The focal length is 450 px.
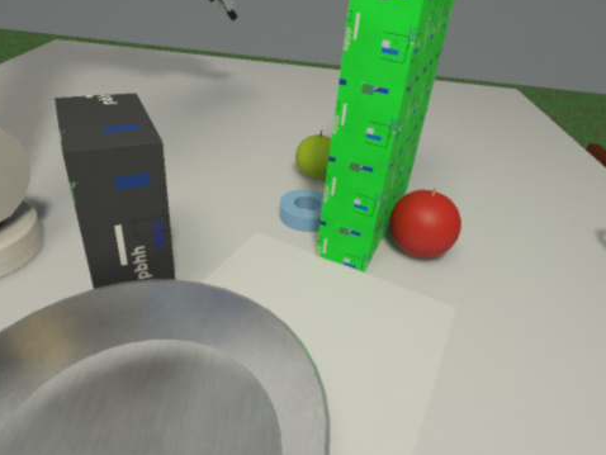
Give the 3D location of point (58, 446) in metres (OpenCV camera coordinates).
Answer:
(-0.156, 0.140, 0.294)

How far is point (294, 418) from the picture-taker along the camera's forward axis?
30.7 centimetres

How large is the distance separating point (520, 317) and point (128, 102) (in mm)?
412

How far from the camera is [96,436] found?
301 mm

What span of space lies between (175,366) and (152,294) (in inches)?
2.37

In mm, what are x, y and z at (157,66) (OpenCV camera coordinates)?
(-317, -352, 979)

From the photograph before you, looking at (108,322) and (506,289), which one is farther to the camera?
(506,289)

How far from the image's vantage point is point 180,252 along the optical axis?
1.539 feet

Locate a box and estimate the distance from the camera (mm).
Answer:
(382, 98), 367 mm

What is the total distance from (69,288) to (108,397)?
0.438 ft

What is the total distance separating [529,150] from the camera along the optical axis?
78.1 cm

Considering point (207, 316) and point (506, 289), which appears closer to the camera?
point (207, 316)

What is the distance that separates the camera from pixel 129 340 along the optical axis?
0.365 m

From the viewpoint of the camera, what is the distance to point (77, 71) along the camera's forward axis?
35.57 inches

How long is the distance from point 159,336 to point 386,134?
0.828 feet

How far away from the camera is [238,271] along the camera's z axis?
0.452 m

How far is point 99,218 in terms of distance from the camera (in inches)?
13.43
